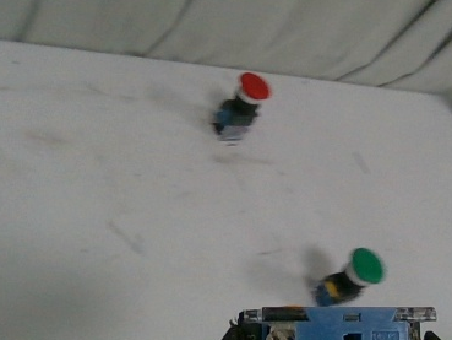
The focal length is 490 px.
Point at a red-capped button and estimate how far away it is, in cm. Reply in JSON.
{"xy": [255, 88], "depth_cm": 52.2}
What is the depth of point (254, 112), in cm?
54.1
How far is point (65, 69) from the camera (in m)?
0.49
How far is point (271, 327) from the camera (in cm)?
8.8
